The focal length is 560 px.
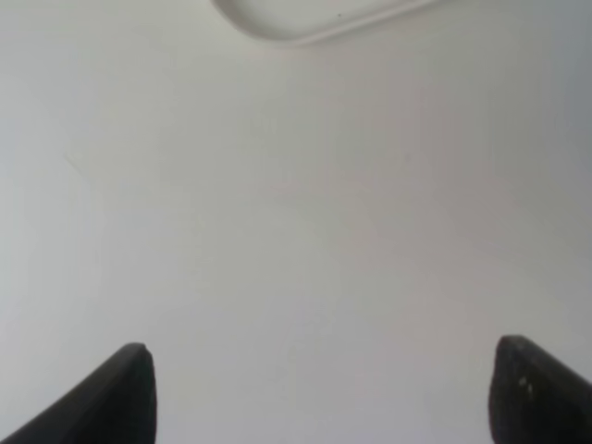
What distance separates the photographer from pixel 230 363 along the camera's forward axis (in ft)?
0.908

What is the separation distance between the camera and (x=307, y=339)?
275 mm

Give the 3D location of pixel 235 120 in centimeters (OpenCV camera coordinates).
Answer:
(-2.7, -4.5, 25.6)

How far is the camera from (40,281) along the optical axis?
261 millimetres

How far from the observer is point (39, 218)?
256 mm

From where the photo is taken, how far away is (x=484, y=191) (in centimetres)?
27.0

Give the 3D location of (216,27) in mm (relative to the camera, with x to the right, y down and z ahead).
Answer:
(-34, -83, 246)

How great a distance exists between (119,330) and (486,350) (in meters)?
0.181

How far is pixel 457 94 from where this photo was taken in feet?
0.843

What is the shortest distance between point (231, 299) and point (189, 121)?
0.283ft

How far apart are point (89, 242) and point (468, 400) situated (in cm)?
20.4

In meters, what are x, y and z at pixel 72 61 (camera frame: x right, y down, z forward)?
(-0.095, -0.068, 0.244)

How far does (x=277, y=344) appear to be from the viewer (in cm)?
27.5

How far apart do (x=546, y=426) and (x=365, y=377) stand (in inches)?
7.79

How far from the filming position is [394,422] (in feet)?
0.950

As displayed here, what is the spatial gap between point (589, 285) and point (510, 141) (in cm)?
8.6

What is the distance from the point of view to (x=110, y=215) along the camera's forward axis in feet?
0.851

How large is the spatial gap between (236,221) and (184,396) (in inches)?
3.56
